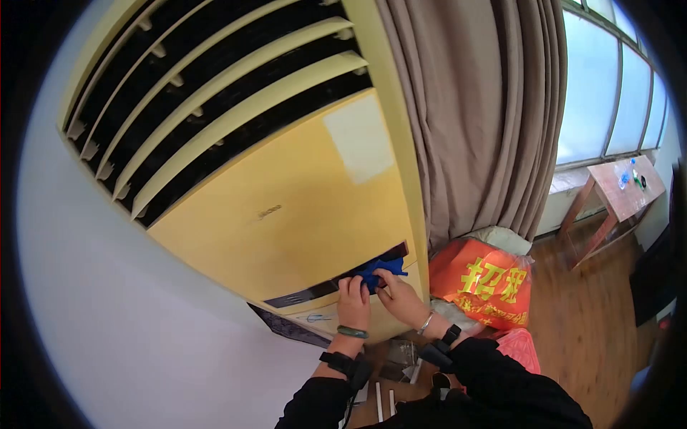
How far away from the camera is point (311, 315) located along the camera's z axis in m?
0.577

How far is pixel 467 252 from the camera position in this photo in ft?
2.575

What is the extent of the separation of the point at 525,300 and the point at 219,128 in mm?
1315

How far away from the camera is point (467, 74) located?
1.505ft

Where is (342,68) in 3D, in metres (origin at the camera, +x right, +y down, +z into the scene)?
(-0.009, -0.148, 0.191)

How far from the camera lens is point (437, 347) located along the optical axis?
0.327 m

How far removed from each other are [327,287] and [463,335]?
322 mm

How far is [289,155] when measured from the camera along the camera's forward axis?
241mm

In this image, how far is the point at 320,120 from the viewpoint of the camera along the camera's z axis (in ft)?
0.731

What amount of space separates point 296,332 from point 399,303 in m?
0.555

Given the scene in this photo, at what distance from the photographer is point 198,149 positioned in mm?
202

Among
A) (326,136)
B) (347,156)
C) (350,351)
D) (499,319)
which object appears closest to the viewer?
(326,136)

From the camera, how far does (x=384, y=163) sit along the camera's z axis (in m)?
0.294

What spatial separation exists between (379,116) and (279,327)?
0.767 meters

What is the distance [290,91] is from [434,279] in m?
0.892

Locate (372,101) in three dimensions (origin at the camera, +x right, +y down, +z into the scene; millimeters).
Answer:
(24, -126, 227)

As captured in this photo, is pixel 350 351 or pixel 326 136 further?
pixel 350 351

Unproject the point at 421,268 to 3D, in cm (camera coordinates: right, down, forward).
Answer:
(22.6, 17.7, 66.3)

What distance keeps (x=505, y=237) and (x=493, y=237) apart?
102mm

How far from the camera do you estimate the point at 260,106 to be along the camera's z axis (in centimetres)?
19.7

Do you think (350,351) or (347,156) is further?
(350,351)

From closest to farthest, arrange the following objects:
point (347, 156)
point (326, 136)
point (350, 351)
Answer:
point (326, 136) → point (347, 156) → point (350, 351)

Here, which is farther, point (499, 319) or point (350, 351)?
point (499, 319)
